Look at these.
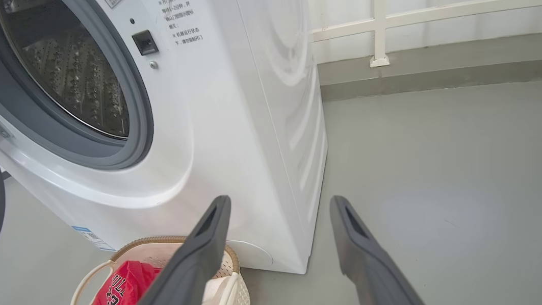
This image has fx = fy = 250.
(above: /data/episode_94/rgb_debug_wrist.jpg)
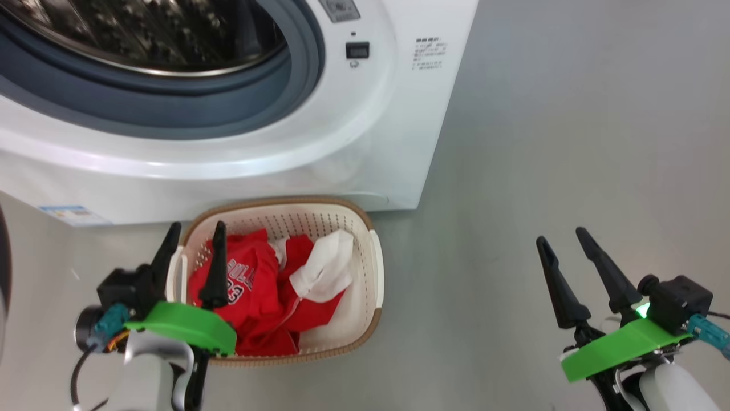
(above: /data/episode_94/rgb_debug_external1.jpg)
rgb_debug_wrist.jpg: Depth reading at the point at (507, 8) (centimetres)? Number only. 82.1
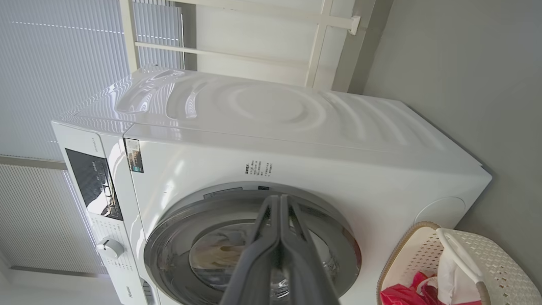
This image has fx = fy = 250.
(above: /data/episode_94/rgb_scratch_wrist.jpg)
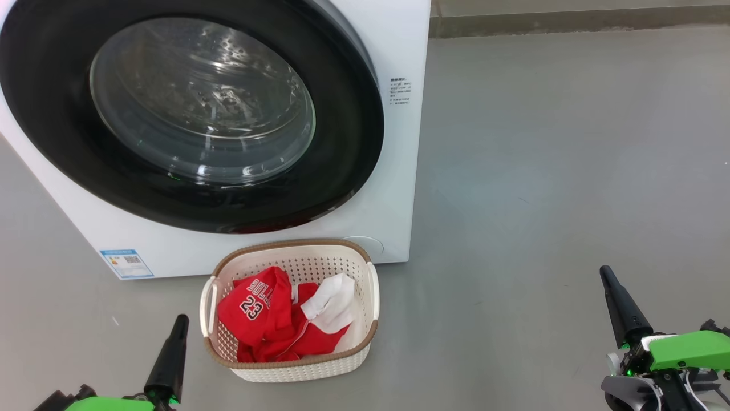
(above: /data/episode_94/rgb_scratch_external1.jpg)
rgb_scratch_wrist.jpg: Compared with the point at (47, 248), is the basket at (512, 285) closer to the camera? Yes
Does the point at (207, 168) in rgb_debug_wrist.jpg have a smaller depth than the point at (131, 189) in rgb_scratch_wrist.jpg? Yes
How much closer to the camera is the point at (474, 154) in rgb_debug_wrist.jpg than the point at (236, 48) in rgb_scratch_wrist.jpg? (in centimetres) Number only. 60.1
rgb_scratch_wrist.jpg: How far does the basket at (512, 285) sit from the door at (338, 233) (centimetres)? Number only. 27.8
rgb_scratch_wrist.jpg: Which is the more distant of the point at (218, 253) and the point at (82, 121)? point at (218, 253)
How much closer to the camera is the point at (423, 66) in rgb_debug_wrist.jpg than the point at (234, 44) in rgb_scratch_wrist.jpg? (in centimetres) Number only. 29.9
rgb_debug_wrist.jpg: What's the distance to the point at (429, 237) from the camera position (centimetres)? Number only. 50.4
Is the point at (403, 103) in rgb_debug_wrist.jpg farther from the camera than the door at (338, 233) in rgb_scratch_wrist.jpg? Yes
